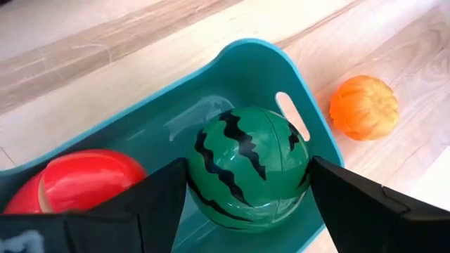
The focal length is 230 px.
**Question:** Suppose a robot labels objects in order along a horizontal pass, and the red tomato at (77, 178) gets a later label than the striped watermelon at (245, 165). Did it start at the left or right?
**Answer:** Right

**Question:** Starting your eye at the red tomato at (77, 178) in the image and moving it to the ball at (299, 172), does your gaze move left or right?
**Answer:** Right

